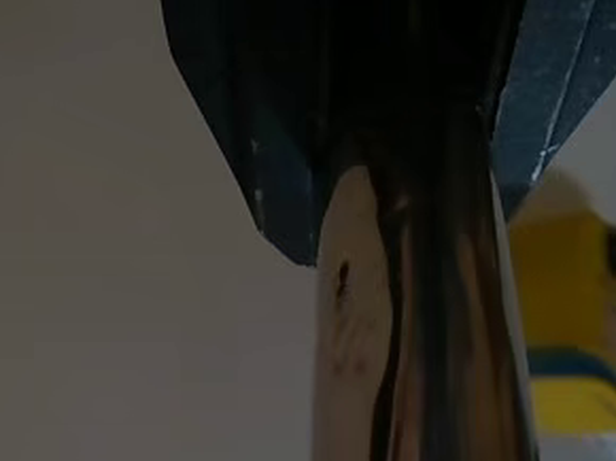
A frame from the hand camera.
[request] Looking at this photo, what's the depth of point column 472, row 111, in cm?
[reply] The depth is 7.4 centimetres.
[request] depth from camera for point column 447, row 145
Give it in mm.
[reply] I'd say 71 millimetres.
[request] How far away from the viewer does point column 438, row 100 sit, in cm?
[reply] Point column 438, row 100 sits about 7.3 centimetres away.
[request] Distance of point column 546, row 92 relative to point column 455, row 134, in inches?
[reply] It comes to 0.4 inches.
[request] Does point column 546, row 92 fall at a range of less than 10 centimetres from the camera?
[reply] yes
